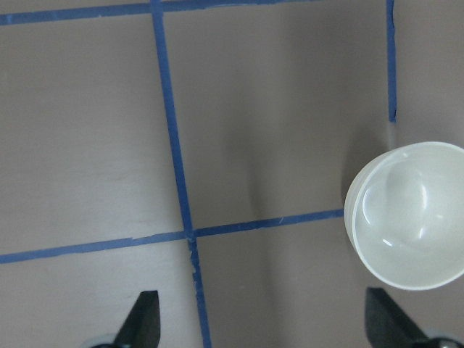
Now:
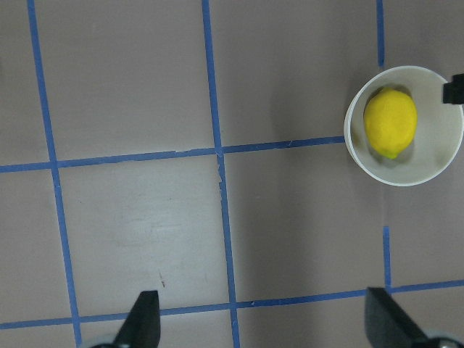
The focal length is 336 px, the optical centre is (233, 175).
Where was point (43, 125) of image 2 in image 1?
out of view
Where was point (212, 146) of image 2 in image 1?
[181, 229]
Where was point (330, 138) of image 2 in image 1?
[330, 211]
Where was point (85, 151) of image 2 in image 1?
[10, 245]
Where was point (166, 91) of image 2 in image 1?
[116, 162]
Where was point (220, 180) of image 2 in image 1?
[194, 270]
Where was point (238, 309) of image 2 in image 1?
out of view
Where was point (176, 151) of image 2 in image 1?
[133, 238]
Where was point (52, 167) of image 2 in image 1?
out of view
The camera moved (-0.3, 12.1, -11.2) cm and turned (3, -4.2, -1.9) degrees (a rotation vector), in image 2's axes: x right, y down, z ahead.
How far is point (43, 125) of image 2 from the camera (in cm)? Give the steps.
In image 1: out of view, so can't triangulate
Depth by eye ≈ 47.8 cm
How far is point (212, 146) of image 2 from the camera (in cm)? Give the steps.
In image 1: (181, 229)
Lens distortion: small
Corrected for the turn = (181, 229) rotated by (-3, 4.2, 1.9) degrees = (204, 245)
Disparity in y = 245 - 146 = 99 px
Pixels from centre = 245 - 175 = 70 px
Depth = (focal length × move down - pixels from centre × move ahead) / disparity = (336 × 12.1 - 70 × (-11.2)) / 99 = (4065.6 - (-784)) / 99 = 4849.6 / 99 = 49.0 cm
